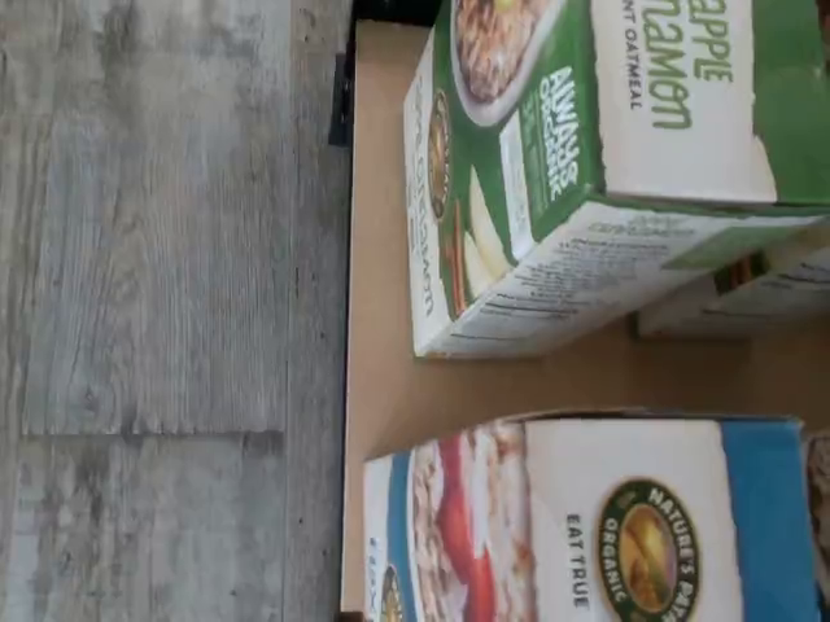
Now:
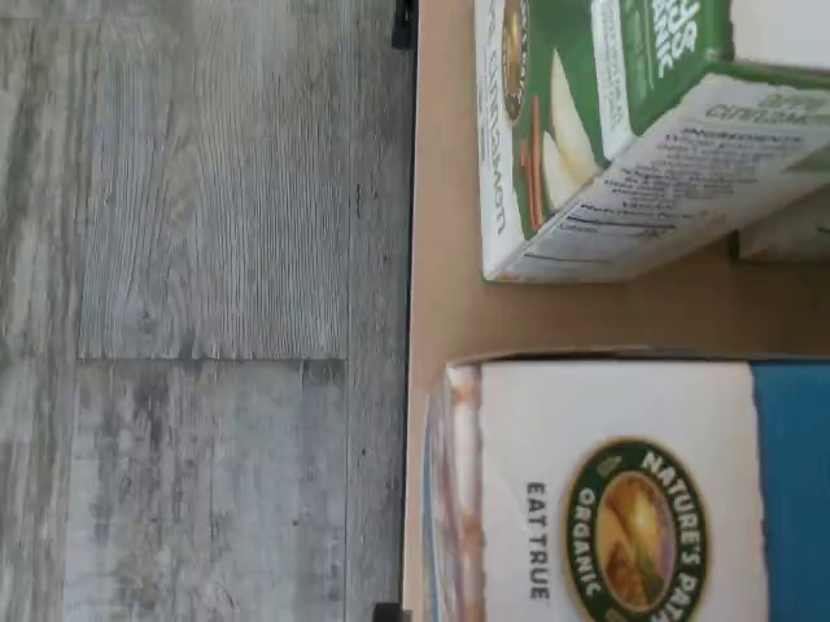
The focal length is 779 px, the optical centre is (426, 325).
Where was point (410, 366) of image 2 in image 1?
[347, 436]
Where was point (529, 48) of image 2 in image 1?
[451, 161]
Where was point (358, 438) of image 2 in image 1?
[296, 508]
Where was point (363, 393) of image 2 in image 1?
[301, 463]
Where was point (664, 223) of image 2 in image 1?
[567, 309]
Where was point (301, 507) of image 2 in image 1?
[239, 577]
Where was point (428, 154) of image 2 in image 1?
[363, 243]
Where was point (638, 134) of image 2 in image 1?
[538, 241]
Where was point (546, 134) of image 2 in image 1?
[466, 233]
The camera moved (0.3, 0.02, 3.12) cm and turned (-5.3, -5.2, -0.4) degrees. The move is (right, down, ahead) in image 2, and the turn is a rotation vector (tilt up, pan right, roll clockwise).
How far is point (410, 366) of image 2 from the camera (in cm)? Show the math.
Match in image 1: (347, 436)
Lens distortion: small
Corrected for the turn = (347, 436) rotated by (5.3, 5.2, 0.4) degrees = (418, 363)
Parallax in x = 418 − 410 = 8 px, too small to triangulate
Estimated depth ≈ 32.5 cm
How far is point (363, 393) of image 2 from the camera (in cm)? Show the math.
Match in image 1: (301, 463)
Lens distortion: small
Corrected for the turn = (301, 463) rotated by (5.3, 5.2, 0.4) degrees = (373, 388)
Parallax in x = 373 − 363 = 10 px
Pixels from centre = 373 − 426 = -53 px
Depth = (focal length × move right − pixels from centre × move ahead) / parallax = (779 × 0.3 − (-53) × 3.12) / 10 = (233.7 − (-165.36)) / 10 = 399.06 / 10 = 39.9 cm
